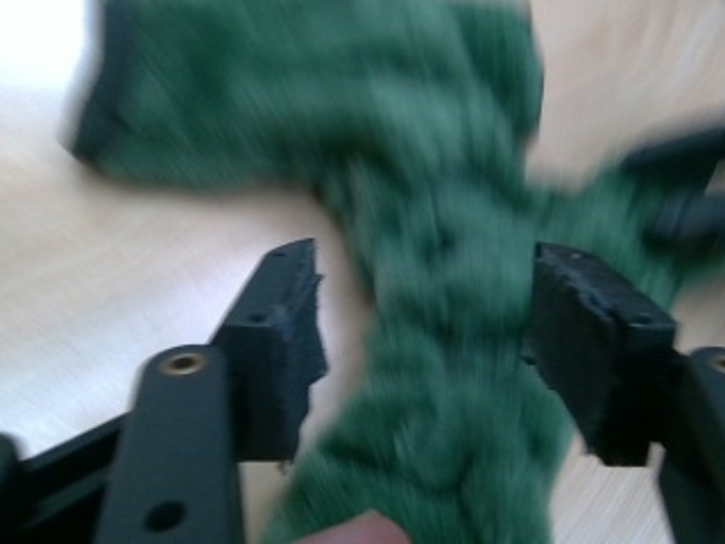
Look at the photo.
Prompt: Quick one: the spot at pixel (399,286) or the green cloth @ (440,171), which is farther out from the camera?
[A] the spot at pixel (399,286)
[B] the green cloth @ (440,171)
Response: B

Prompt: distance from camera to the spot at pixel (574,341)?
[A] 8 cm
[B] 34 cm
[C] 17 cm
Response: A

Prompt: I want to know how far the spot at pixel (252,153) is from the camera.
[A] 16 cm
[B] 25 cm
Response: A

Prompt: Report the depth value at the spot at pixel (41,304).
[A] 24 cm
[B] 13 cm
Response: B

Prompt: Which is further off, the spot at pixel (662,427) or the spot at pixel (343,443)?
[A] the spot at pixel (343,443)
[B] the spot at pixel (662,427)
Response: A

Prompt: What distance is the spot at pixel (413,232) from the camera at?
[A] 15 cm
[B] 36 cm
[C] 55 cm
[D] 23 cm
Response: A

